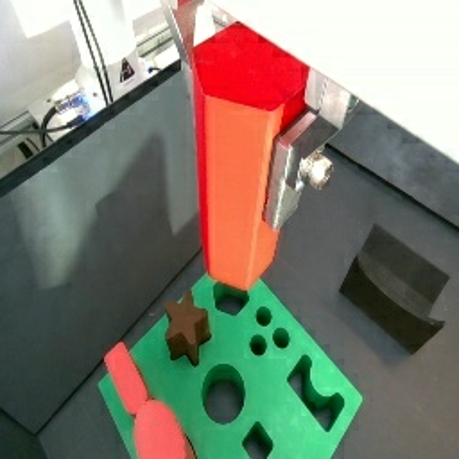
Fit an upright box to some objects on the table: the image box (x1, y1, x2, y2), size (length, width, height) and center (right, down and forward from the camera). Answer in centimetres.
1. black curved block: [341, 226, 448, 353], [11.9, 11.1, 6.5], [25.5, 5.9, 43.1] cm

